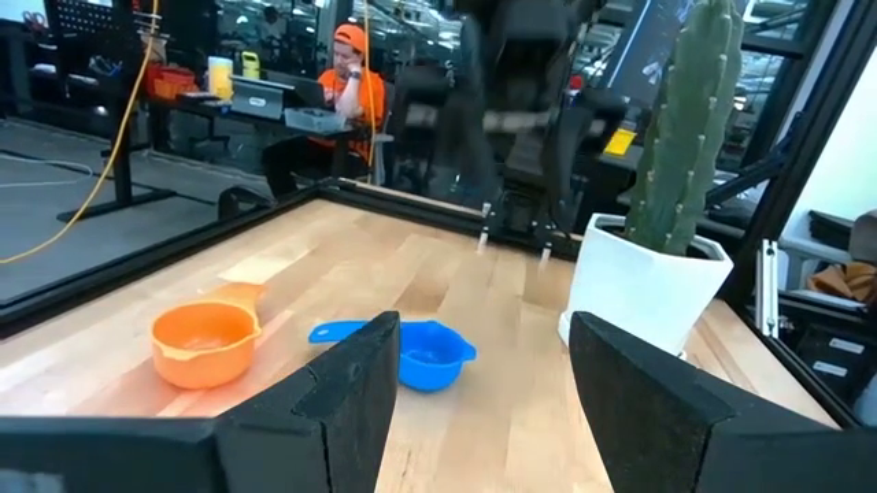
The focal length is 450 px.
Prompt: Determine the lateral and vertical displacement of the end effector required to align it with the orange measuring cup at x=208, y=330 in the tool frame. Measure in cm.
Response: 20.0 centimeters left, 12.7 centimeters down

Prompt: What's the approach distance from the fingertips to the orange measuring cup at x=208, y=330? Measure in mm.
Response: 216 millimeters

